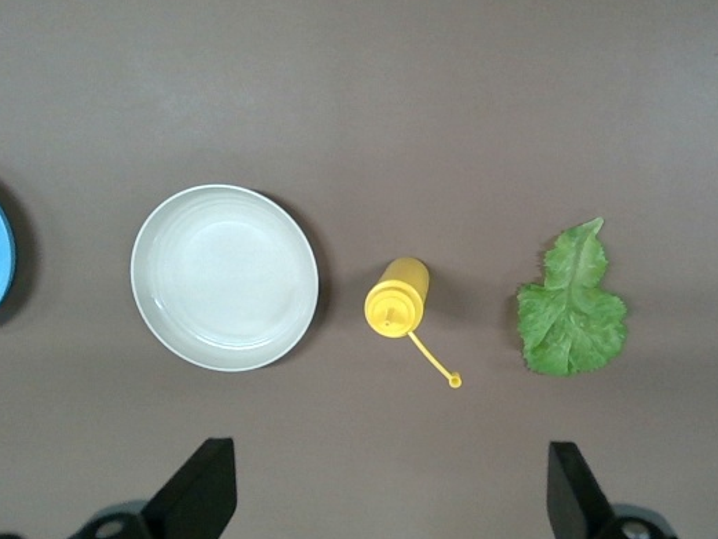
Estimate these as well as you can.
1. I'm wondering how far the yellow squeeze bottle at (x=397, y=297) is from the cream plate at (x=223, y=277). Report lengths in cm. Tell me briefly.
About 24.7 cm, straight-line.
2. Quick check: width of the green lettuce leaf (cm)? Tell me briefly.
The green lettuce leaf: about 9.7 cm.
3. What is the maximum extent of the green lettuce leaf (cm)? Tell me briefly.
Roughly 13.9 cm at its longest.
